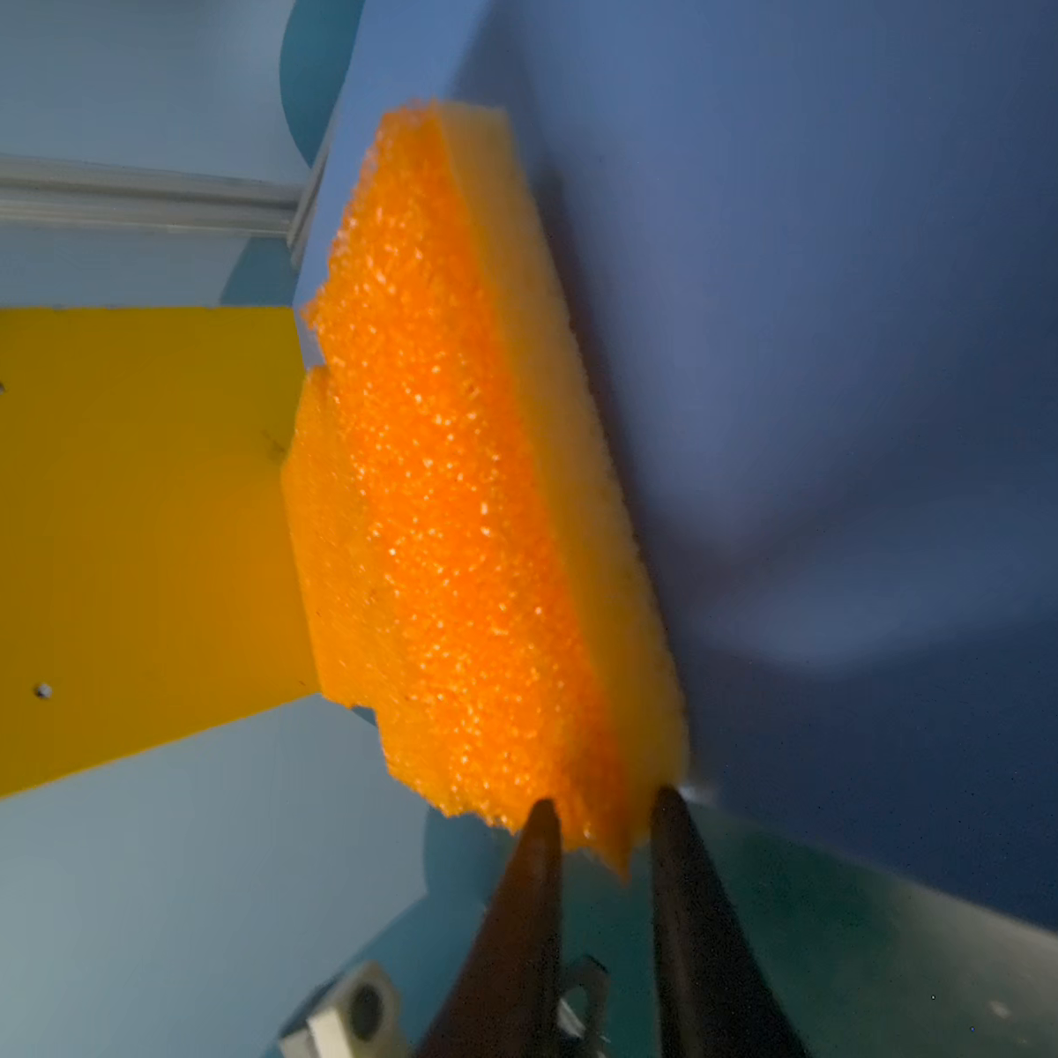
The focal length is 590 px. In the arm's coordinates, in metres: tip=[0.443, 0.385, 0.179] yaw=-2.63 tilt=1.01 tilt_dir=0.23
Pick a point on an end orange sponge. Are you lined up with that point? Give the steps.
End orange sponge: at (458, 512)
Where the gripper would land if lowered vertically: (588, 823)
Error right in the picture ≈ -0.029 m
Error up in the picture ≈ 0.043 m
Picture right, in the arm's axes = (cos(yaw), sin(yaw)) = (cos(-2.63), sin(-2.63)) = (-0.872, -0.490)
Picture up, in the arm's axes = (-sin(yaw), cos(yaw)) = (0.490, -0.872)
Move = error right × picture right + error up × picture up = -0.029 × (-0.872, -0.490) + 0.043 × (0.490, -0.872) = (0.046, -0.023) m
Goal = tip + move = (0.443, 0.385) + (0.046, -0.023) = (0.489, 0.362) m
Distance to move = √(0.046² + (-0.023)²) = 0.051 m
Lined up (within 0.02 m)? 0.051 ≥ 0.02, so no
